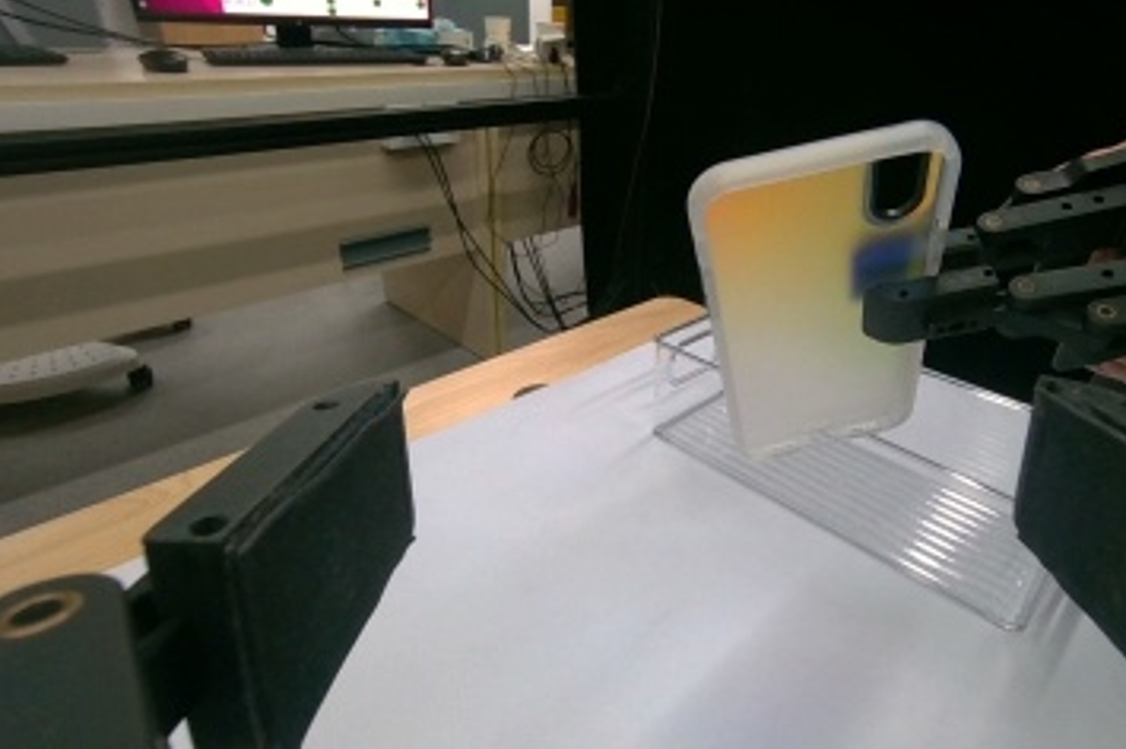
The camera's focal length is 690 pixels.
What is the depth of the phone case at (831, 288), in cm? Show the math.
True span ≈ 7.2 cm
Edges: (711, 313), (935, 268)
Apparent span = √((935 − 711)² + (313 − 268)²) = 228 px
Distance = focal length × true span / apparent span = 690 × 7.2 / 228 = 21.8 cm
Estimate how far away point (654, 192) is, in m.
1.403
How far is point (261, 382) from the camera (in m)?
1.675
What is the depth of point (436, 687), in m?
0.298
